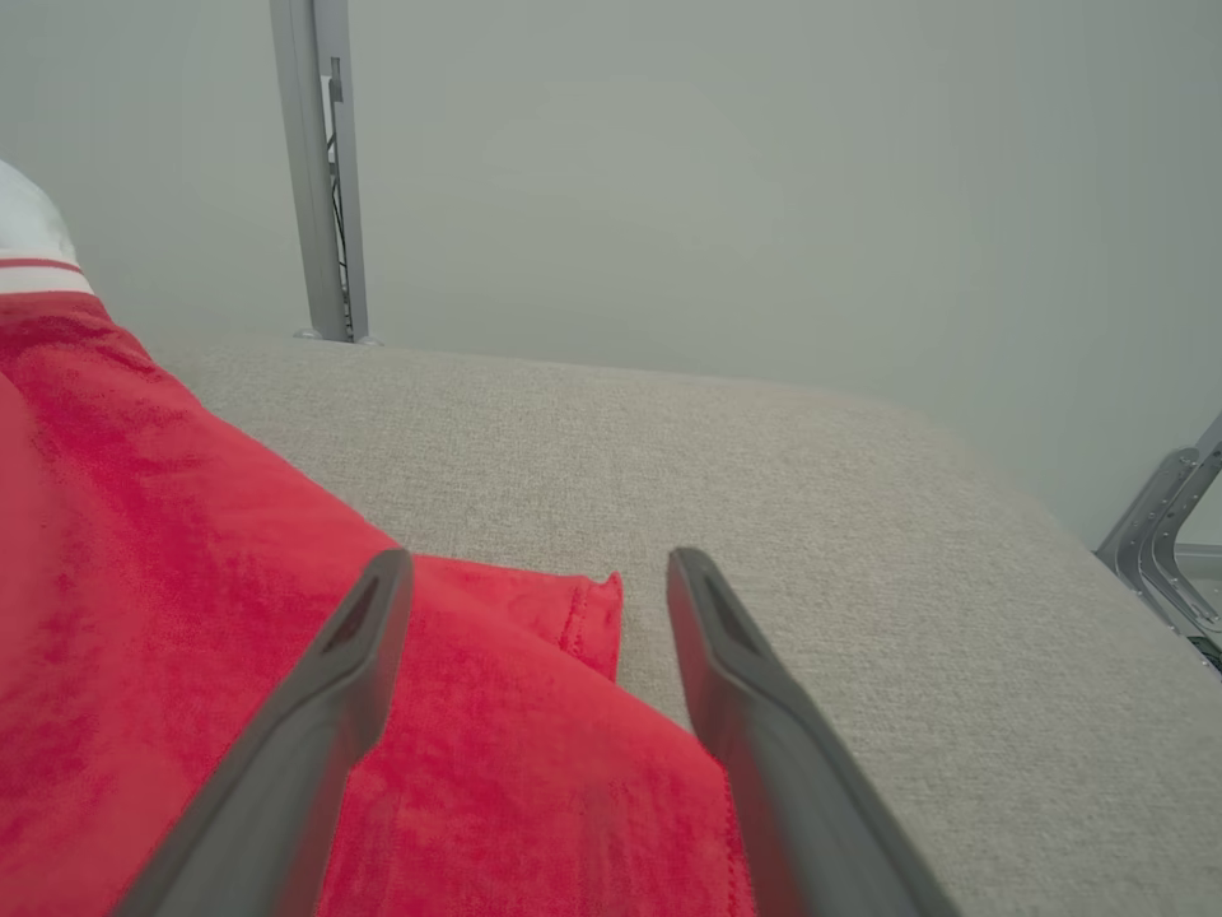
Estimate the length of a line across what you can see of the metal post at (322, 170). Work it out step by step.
Physical span ≈ 7.1 cm
Edges: (290, 173), (357, 168)
Apparent span = √((357 - 290)² + (173 - 168)²) = 67 px
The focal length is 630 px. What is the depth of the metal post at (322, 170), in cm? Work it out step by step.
Distance from the camera = focal length × physical span / apparent span = 630 × 7.1 / 67 = 66.8 cm
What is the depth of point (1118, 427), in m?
0.717
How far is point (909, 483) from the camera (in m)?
0.316
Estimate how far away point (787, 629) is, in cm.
21.7
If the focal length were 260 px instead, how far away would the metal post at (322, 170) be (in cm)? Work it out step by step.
Distance from the camera = focal length × physical span / apparent span = 260 × 7.1 / 67 = 27.6 cm
